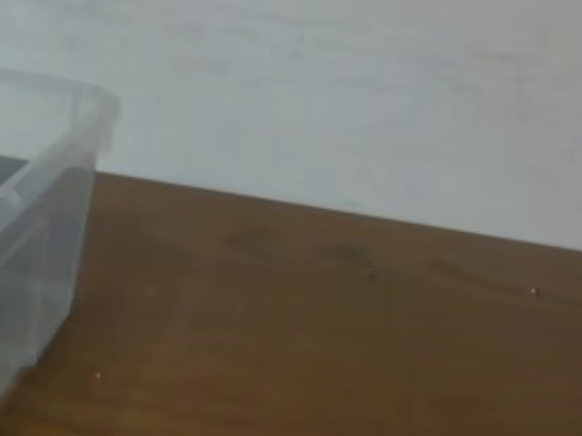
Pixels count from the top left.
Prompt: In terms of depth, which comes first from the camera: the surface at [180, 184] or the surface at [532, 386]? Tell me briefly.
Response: It's the surface at [532, 386].

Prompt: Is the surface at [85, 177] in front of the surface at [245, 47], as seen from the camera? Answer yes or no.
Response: Yes

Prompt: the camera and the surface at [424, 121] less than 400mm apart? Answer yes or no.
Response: No

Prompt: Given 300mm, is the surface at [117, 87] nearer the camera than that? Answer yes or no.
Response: No

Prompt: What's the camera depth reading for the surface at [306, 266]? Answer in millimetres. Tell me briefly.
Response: Somewhere near 534mm.

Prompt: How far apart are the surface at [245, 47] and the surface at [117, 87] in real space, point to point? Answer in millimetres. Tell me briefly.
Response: 115mm or so.

